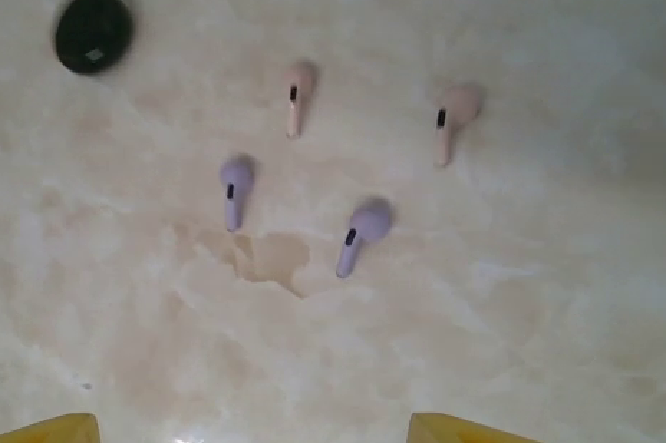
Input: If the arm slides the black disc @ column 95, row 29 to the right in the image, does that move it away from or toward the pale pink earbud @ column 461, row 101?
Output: toward
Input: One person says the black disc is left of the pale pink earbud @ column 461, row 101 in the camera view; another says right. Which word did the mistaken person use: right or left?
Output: right
